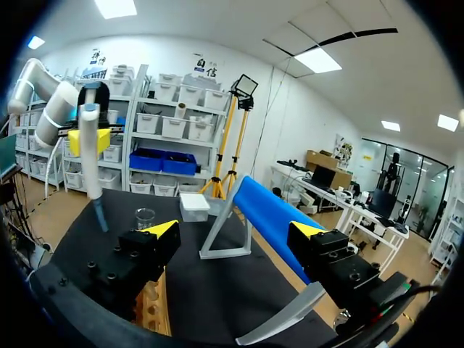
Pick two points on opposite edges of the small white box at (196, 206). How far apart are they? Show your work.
Real span ~ 11.7 cm
Edge pixels: (179, 207), (209, 206)
Apparent span = sqrt((209 - 179)**2 + (207 - 206)**2) = 30 px
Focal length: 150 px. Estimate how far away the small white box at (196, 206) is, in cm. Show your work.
Depth = focal length * real span / apparent span = 150 * 11.7 / 30 = 58.5 cm
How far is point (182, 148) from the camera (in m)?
2.240
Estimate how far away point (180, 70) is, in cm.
187.0
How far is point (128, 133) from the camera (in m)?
1.450
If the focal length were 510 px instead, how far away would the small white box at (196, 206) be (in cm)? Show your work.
Depth = focal length * real span / apparent span = 510 * 11.7 / 30 = 198.9 cm
